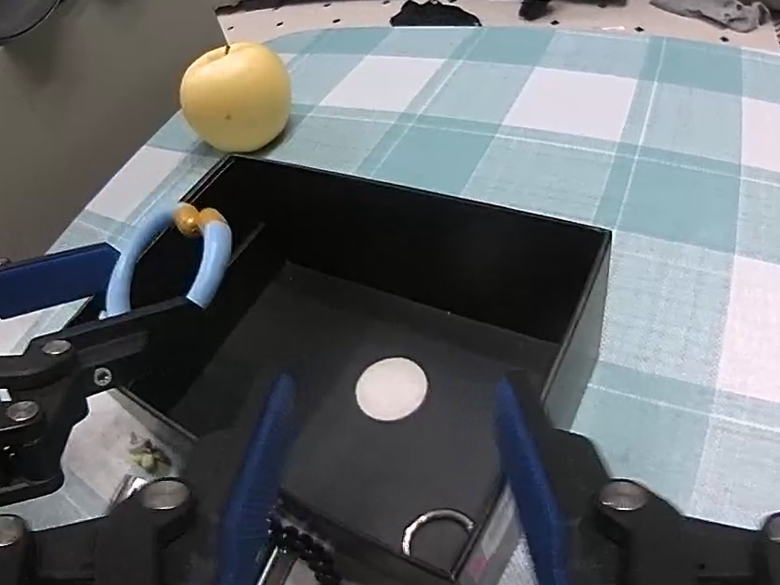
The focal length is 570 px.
Grasp planning: width of the round silver disc?
I'd estimate 0.030 m.
